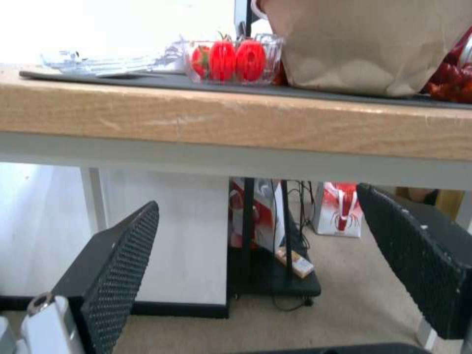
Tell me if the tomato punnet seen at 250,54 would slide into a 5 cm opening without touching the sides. yes
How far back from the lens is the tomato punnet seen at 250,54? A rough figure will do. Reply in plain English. Roughly 20 cm from the viewpoint.
